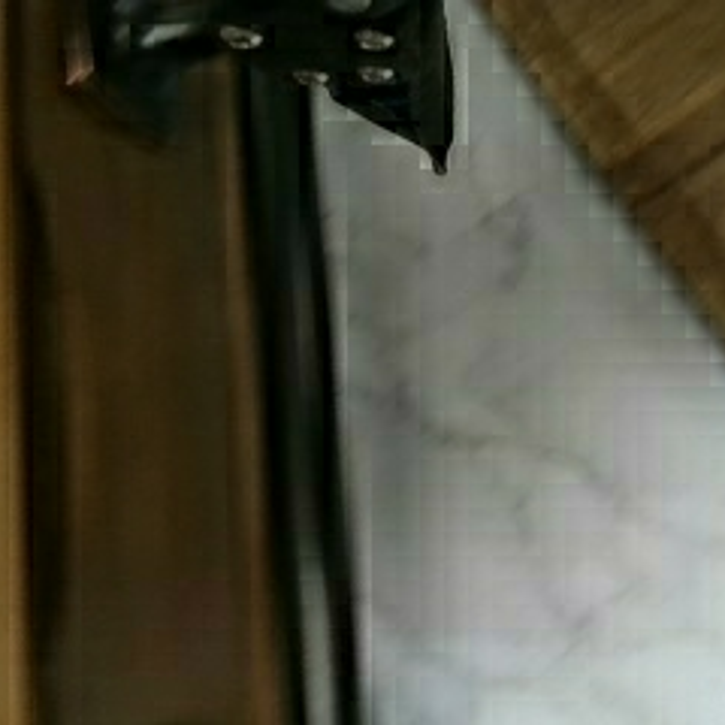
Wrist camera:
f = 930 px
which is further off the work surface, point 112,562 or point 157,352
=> Point 112,562.
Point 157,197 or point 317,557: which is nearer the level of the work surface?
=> Point 157,197.
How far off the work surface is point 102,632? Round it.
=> 4 inches.
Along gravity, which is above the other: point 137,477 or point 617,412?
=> Point 137,477.
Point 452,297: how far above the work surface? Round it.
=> 0 inches.
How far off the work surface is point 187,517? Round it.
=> 2 inches.
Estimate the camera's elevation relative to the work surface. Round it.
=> 12 inches.
